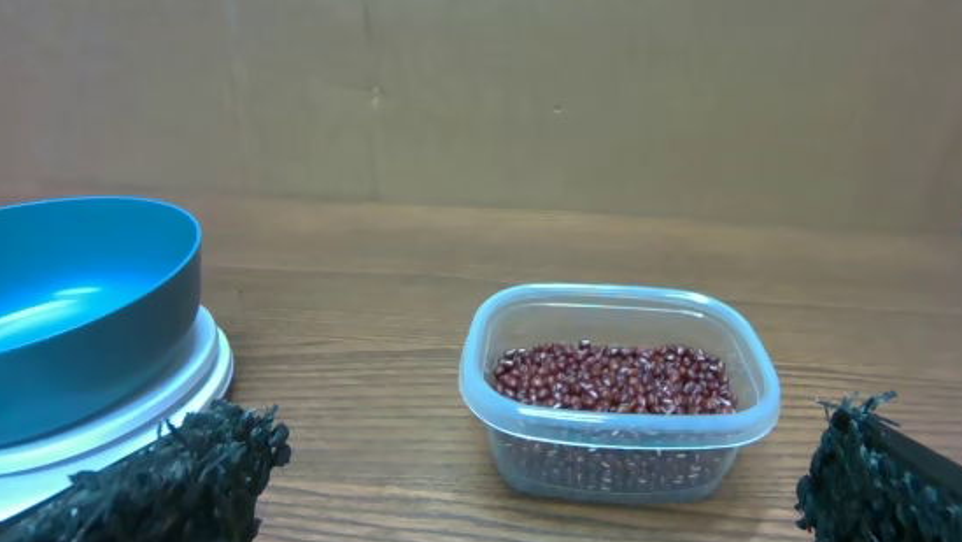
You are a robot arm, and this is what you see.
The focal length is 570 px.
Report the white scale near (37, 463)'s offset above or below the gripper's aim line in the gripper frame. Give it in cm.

down by 13.8 centimeters

